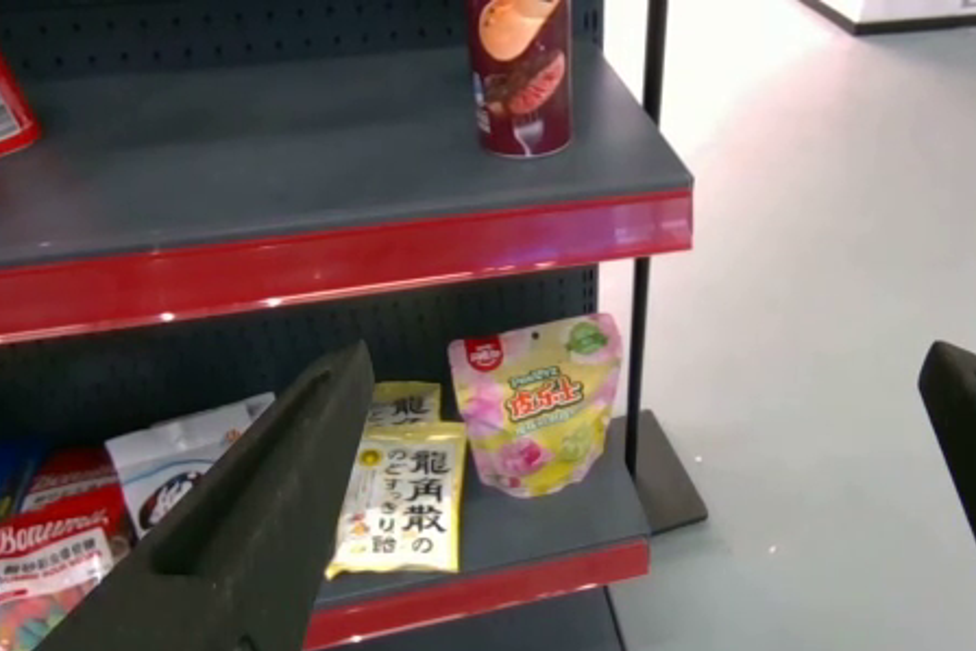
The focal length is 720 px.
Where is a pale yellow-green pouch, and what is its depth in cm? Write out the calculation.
Location: (537, 403)
Endpoints: (468, 425), (617, 393)
Size in pixels = sqrt((617 - 468)**2 + (425 - 393)**2) = 152 px
Actual size ~ 16.6 cm
Distance = focal length * actual size / size in pixels = 720 * 16.6 / 152 = 78.6 cm
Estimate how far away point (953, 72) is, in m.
3.19
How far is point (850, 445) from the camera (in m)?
1.66
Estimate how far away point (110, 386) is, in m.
0.83
